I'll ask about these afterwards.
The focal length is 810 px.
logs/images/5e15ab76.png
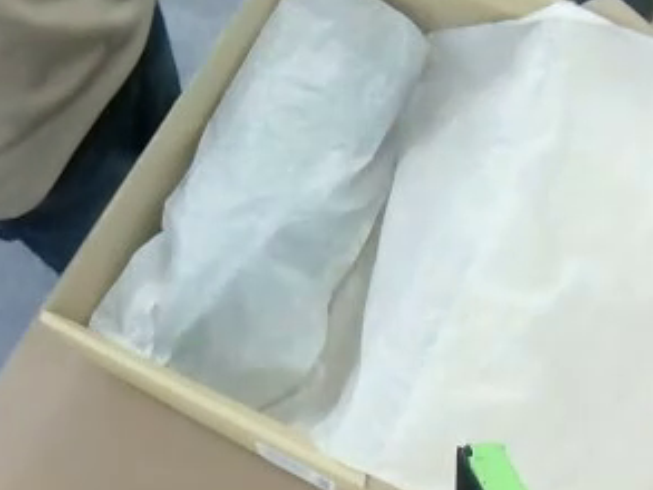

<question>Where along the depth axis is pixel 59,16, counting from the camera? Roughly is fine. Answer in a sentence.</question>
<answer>It's roughly 616 millimeters from the lens.</answer>
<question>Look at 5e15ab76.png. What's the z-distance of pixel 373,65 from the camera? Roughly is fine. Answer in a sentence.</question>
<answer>It's 515 millimeters away.</answer>
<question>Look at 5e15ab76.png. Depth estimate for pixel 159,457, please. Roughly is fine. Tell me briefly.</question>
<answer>Close to 533 millimeters.</answer>
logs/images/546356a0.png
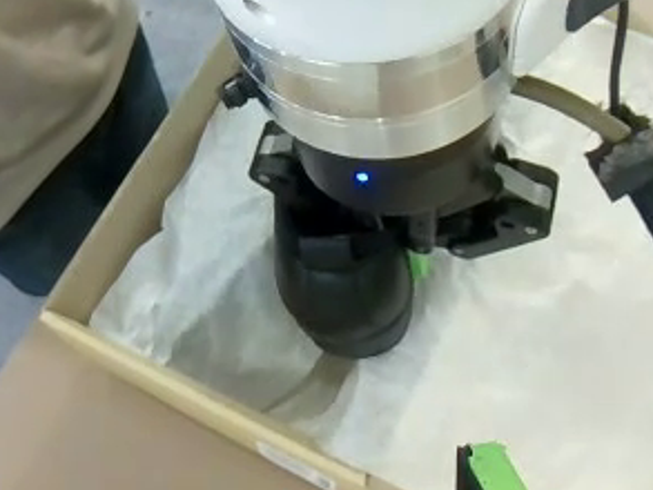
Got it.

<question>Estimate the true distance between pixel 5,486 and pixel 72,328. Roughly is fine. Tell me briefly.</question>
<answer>Close to 172 millimeters.</answer>
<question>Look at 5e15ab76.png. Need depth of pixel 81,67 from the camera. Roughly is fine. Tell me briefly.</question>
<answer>About 682 millimeters from the camera.</answer>
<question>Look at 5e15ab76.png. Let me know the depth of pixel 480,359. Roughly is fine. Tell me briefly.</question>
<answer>Roughly 435 millimeters from the viewpoint.</answer>
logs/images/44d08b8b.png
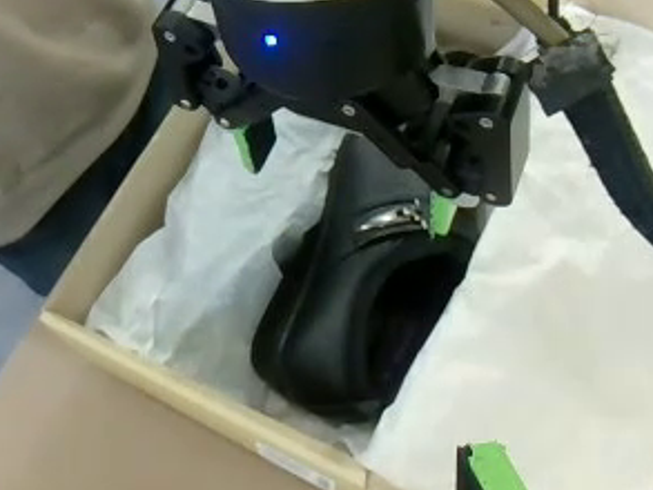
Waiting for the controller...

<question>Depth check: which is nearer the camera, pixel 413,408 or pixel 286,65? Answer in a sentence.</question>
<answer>Pixel 286,65 is the nearer one.</answer>
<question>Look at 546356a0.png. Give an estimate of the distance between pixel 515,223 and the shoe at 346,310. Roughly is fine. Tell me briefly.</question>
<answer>99 millimeters</answer>
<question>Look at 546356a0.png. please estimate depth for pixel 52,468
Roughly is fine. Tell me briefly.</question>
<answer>Somewhere near 535 millimeters.</answer>
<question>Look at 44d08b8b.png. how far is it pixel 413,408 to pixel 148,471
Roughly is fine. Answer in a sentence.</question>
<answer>I get 213 millimeters.</answer>
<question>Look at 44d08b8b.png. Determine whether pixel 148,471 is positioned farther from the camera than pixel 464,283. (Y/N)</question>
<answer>Y</answer>
